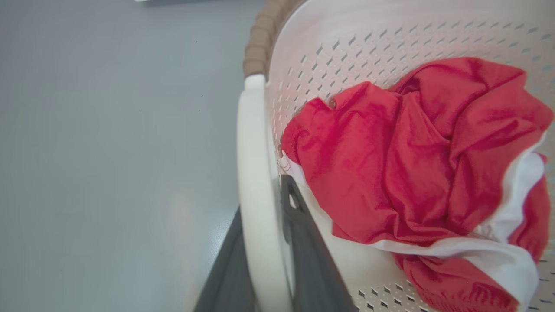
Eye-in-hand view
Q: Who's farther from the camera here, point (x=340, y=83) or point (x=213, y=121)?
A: The more distant is point (x=213, y=121).
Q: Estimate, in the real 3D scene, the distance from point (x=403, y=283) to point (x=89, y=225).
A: About 309 mm apart.
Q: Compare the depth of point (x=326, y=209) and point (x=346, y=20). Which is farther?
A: It's point (x=326, y=209).
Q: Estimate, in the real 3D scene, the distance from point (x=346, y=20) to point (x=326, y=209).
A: Straight line: 149 mm.
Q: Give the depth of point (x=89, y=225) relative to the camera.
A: Looks like 218 mm.
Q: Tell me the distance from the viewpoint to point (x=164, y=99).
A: Depth: 248 mm.
